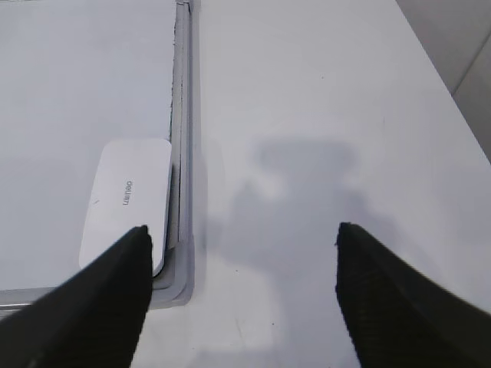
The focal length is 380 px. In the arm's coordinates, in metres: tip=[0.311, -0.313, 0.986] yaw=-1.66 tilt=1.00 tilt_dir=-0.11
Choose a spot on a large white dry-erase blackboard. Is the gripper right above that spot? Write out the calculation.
Large white dry-erase blackboard: at (76, 93)
Going straight down, the gripper lands at: (231, 341)
Offset right in the picture: about -0.171 m
Offset up in the picture: about 0.258 m
Picture right, in the arm's axes = (cos(yaw), sin(yaw)) = (cos(-1.66), sin(-1.66)) = (-0.089, -0.996)
Picture up, in the arm's axes = (-sin(yaw), cos(yaw)) = (0.996, -0.089)
Move = offset right * picture right + offset up * picture up = -0.171 * (-0.089, -0.996) + 0.258 * (0.996, -0.089) = (0.272, 0.147) m
Goal = tip + move = (0.311, -0.313) + (0.272, 0.147) = (0.583, -0.166) m
Distance to move = sqrt(0.272^2 + 0.147^2) = 0.309 m
Lined up (within 0.02 m)? 0.309 >= 0.02, so no
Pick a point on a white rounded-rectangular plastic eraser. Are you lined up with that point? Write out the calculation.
White rounded-rectangular plastic eraser: at (126, 202)
Going straight down, the gripper lands at: (231, 341)
Offset right in the picture: about -0.081 m
Offset up in the picture: about 0.093 m
Picture right, in the arm's axes = (cos(yaw), sin(yaw)) = (cos(-1.66), sin(-1.66)) = (-0.089, -0.996)
Picture up, in the arm's axes = (-sin(yaw), cos(yaw)) = (0.996, -0.089)
Move = offset right * picture right + offset up * picture up = -0.081 * (-0.089, -0.996) + 0.093 * (0.996, -0.089) = (0.100, 0.072) m
Goal = tip + move = (0.311, -0.313) + (0.100, 0.072) = (0.411, -0.241) m
Distance to move = sqrt(0.100^2 + 0.072^2) = 0.123 m
Lined up (within 0.02 m)? 0.123 >= 0.02, so no
